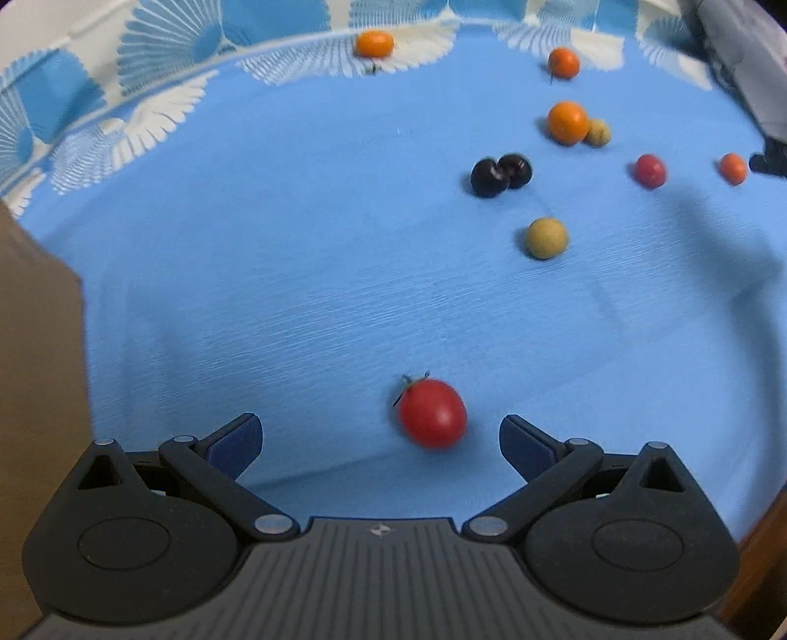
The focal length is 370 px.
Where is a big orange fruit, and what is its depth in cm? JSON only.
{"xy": [567, 122], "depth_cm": 24.3}
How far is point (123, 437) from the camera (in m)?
0.180
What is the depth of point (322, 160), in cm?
25.5
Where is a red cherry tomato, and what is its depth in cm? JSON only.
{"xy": [432, 412], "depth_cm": 16.2}
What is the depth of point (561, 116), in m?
0.244
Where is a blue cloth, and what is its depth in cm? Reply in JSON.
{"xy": [295, 256], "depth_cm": 22.2}
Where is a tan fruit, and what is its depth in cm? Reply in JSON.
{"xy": [546, 238], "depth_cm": 20.6}
